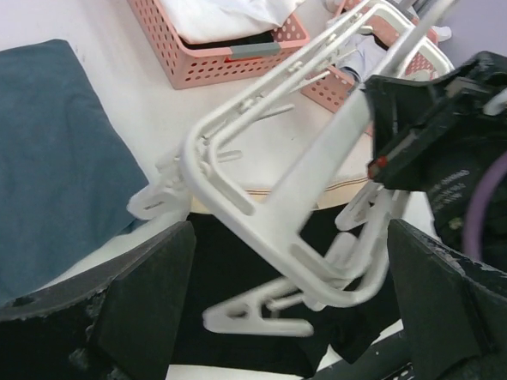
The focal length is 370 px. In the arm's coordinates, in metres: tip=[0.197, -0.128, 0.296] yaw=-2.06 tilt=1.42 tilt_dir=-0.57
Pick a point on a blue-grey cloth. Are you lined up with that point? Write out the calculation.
Blue-grey cloth: at (35, 176)
Spot straight below the gripper: (174, 327)
Offset right in the picture ≈ -0.153 m
Offset up in the picture ≈ 0.124 m
Picture right, in the arm's axes = (cos(yaw), sin(yaw)) = (cos(-2.06), sin(-2.06)) = (-0.470, -0.883)
Picture up, in the arm's axes = (-sin(yaw), cos(yaw)) = (0.883, -0.470)
Move = offset right * picture right + offset up * picture up = -0.153 * (-0.470, -0.883) + 0.124 * (0.883, -0.470) = (0.181, 0.077) m
New position = tip + move = (0.197, -0.128) + (0.181, 0.077) = (0.378, -0.051) m
Distance to move = sqrt(0.181^2 + 0.077^2) = 0.197 m
Lined up (within 0.02 m)? 0.197 >= 0.02, so no
